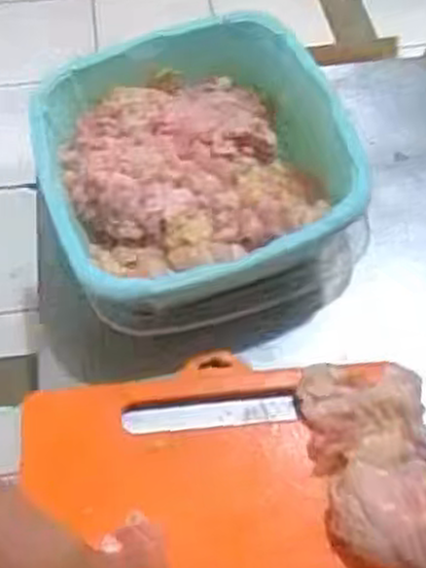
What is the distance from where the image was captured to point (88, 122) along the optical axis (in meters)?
0.554

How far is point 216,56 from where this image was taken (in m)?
0.559

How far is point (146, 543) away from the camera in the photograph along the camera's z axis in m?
0.453

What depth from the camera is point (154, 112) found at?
54.6 cm

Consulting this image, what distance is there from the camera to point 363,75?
0.648 m

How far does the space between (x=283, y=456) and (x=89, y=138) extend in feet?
0.802

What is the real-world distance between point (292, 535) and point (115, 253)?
0.668ft

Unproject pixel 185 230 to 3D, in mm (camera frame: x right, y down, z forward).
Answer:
(-18, -37, 505)

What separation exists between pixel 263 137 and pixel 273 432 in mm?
196

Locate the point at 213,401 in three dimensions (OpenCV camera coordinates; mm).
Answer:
(0, 72, 514)

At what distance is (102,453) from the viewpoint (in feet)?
1.608

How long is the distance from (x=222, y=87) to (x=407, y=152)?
161 mm

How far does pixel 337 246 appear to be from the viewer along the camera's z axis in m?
0.535

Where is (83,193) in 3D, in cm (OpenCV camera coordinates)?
(-8.7, -6.2, 51.4)

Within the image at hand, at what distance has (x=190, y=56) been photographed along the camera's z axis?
0.558 meters

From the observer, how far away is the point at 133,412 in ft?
1.674
